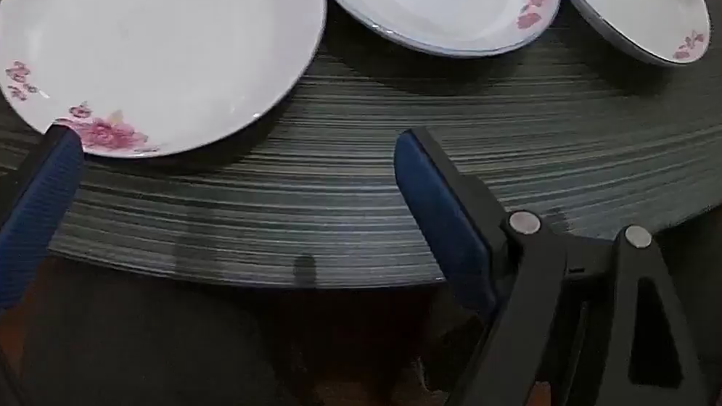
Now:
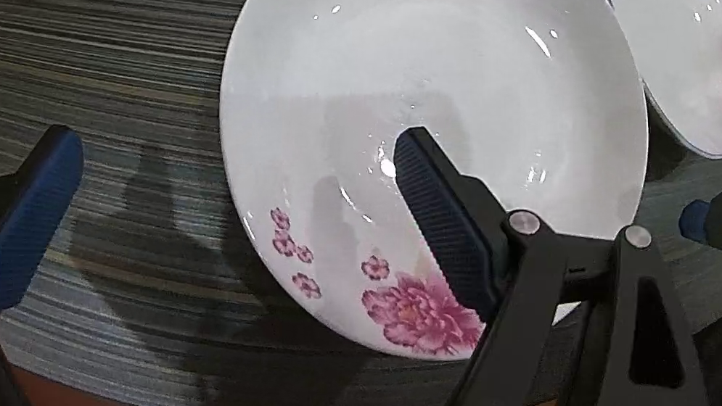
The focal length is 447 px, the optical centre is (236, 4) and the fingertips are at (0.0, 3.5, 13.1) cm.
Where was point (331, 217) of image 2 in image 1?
[59, 81]
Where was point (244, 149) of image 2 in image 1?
[8, 59]
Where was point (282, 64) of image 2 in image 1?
[44, 7]
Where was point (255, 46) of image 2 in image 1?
[20, 5]
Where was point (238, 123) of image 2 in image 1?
[4, 47]
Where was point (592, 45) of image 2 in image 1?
out of view
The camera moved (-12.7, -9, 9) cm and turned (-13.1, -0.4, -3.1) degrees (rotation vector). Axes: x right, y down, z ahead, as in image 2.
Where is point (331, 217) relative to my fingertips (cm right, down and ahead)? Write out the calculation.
Match in image 1: (59, 81)
Lens distortion: too large to triangulate
Depth ≈ 13.9 cm
Right of the camera ≈ 3.3 cm
Down from the camera ≈ 7.4 cm
From the fingertips = (right, down, depth) − fingertips = (3.3, 7.4, 13.9) − (0.0, 3.5, 13.1) = (3.3, 3.9, 0.8) cm
Between the fingers? no
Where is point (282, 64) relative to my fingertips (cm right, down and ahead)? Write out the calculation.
Match in image 1: (44, 7)
Lens distortion: too large to triangulate
Depth ≈ 15.9 cm
Right of the camera = (x − centre x) × depth / focal length = (282 − 236) × 15.9 / 447 = 1.6 cm
Down from the camera = (y − centre y) × depth / focal length = (64 − 4) × 15.9 / 447 = 2.1 cm
From the fingertips = (right, down, depth) − fingertips = (1.6, 2.1, 15.9) − (0.0, 3.5, 13.1) = (1.6, -1.4, 2.8) cm
Between the fingers? no
